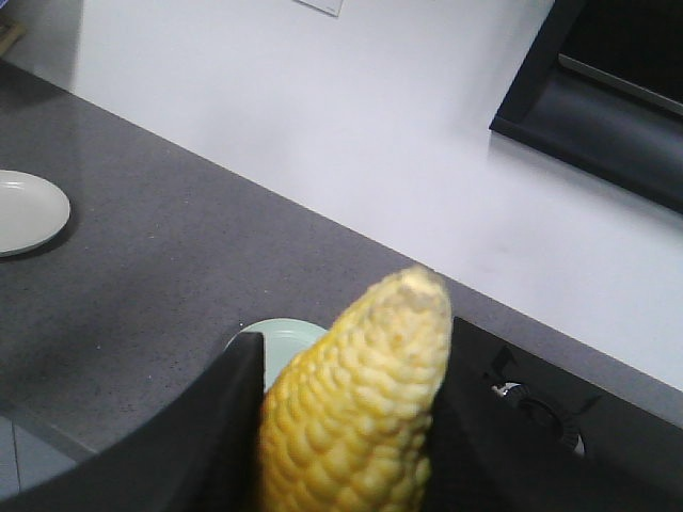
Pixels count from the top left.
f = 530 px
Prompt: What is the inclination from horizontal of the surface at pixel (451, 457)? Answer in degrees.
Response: approximately 78°

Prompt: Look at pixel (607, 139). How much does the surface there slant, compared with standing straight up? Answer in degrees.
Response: approximately 12°

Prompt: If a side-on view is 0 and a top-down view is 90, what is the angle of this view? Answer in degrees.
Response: approximately 37°

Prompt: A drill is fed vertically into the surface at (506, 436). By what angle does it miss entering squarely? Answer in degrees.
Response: approximately 36°

